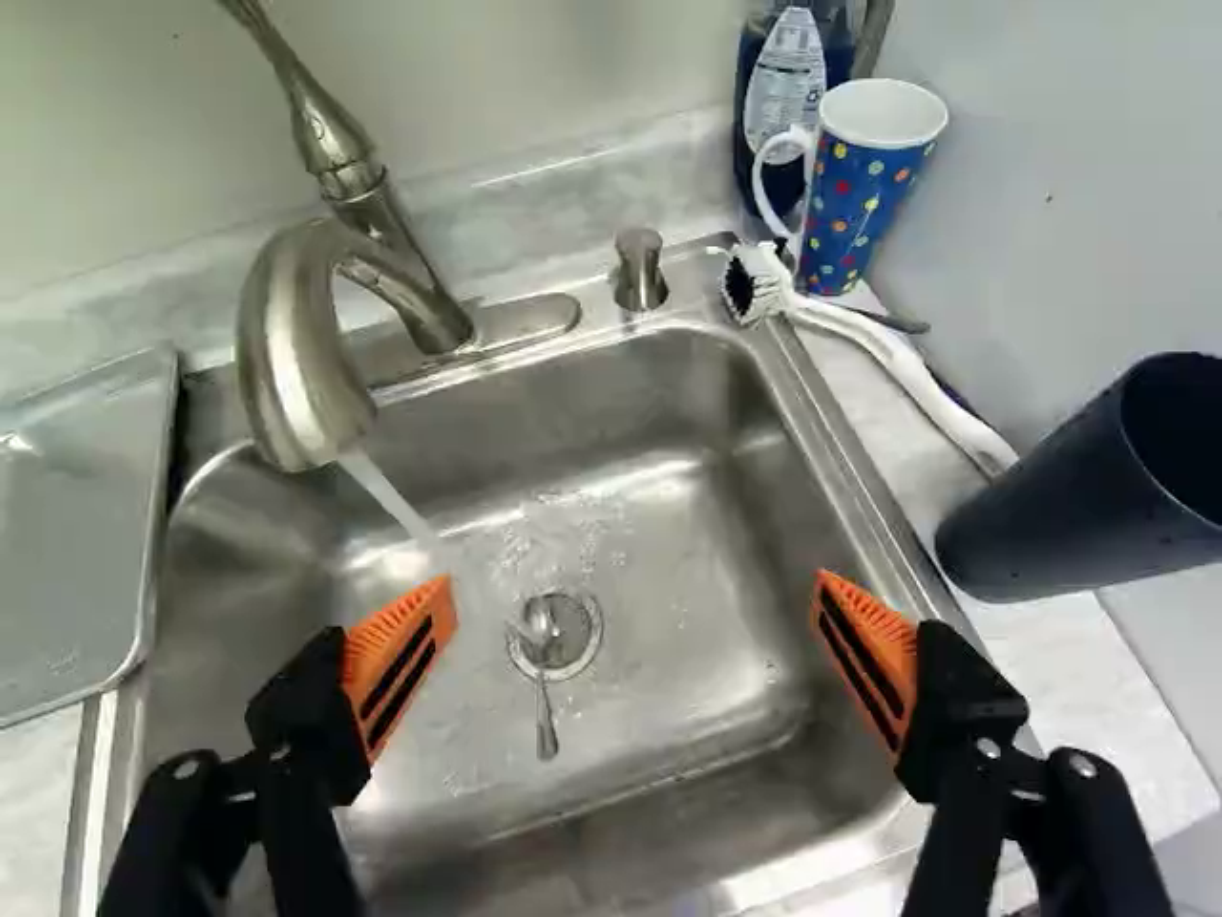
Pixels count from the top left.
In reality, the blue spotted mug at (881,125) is 11.1 centimetres wide.
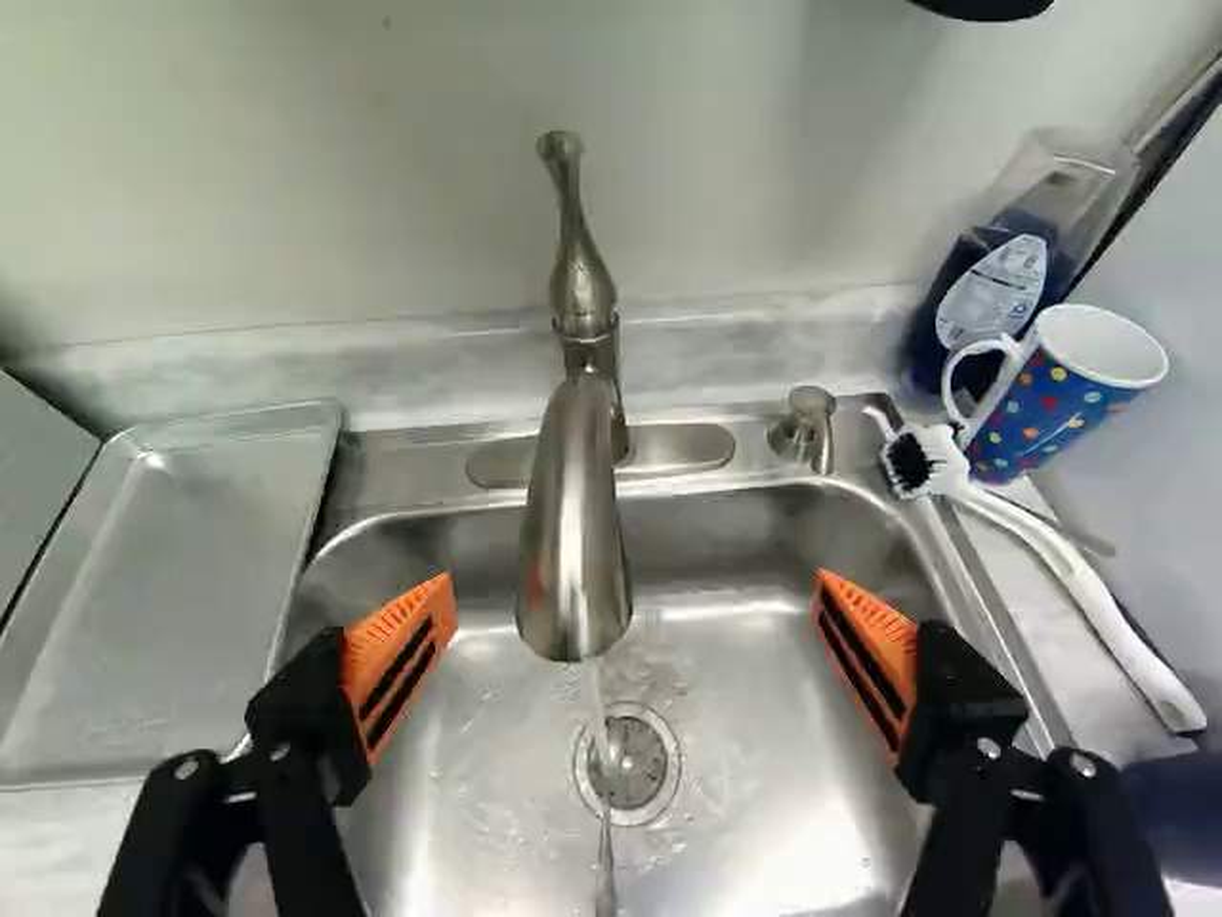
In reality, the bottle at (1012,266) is 8.9 centimetres wide.
